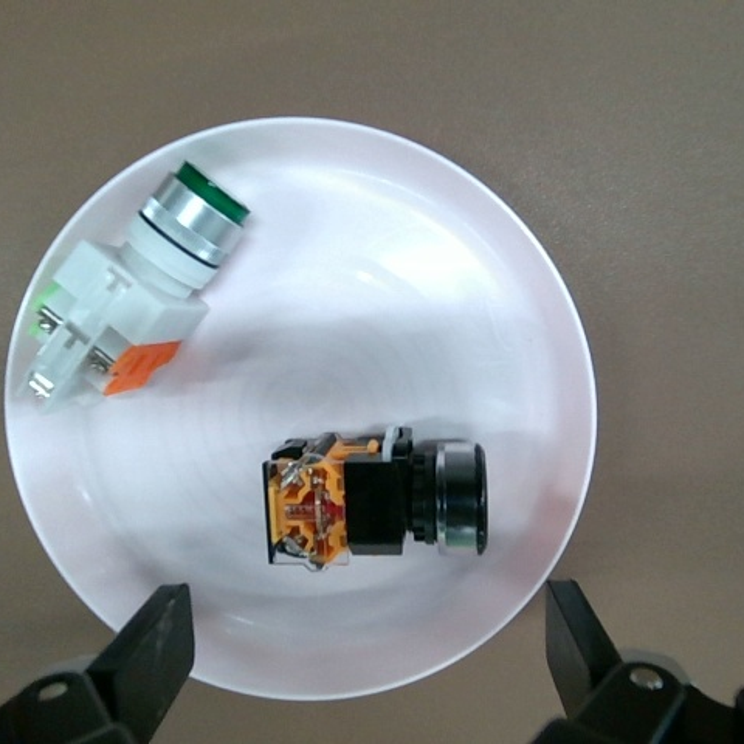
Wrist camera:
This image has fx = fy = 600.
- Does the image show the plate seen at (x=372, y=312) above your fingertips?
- Yes
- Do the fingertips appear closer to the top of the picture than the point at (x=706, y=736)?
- Yes
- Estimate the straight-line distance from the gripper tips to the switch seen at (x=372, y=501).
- About 2.7 cm
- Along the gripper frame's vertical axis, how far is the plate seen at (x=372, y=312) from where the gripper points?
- Up by 7.6 cm
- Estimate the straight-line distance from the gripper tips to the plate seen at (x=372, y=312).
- About 8.6 cm
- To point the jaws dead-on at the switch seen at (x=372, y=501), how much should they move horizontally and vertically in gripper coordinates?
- Right by 0.1 cm; up by 2.0 cm
